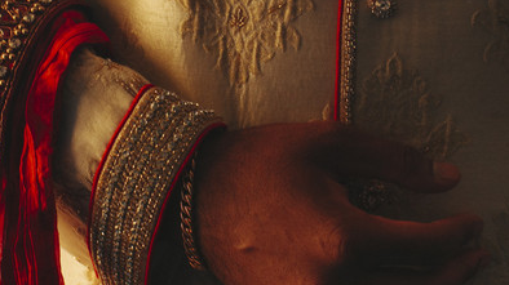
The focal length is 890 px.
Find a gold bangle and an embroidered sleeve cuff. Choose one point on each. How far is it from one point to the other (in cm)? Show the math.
Gold bangle: pixel (189, 217), depth ≈ 41.6 cm
Embroidered sleeve cuff: pixel (140, 188), depth ≈ 41.2 cm
Gap across the image ≈ 2.6 cm
Depth gap = 41.6 - 41.2 = 0.4 cm
Distance = √(gap across the image² + depth gap²) = √(2.6² + 0.4²) = 2.6 cm
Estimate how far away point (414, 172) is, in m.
0.405
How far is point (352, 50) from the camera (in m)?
0.423
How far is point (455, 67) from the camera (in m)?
0.425
